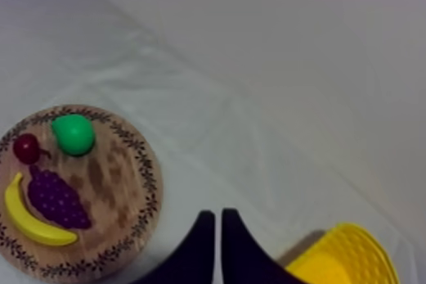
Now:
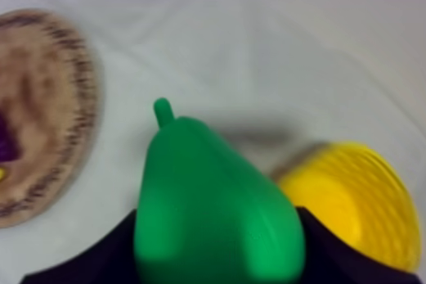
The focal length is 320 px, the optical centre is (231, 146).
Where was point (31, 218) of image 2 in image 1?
[102, 278]
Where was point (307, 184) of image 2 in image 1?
[312, 258]
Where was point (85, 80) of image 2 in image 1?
[151, 174]
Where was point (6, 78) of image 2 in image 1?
[76, 159]
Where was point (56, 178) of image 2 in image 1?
[128, 247]
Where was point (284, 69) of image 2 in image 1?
[293, 179]
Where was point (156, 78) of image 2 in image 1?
[205, 180]
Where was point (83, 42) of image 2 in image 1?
[149, 145]
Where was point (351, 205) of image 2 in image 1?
[343, 272]
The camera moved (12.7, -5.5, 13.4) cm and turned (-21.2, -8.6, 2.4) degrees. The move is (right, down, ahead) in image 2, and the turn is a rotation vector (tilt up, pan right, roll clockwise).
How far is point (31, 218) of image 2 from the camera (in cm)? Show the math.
In image 1: (102, 278)
Lens distortion: too large to triangulate
Estimated depth: about 32.8 cm
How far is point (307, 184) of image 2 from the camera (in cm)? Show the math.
In image 1: (312, 258)
Lens distortion: too large to triangulate
Estimated depth: about 37.8 cm
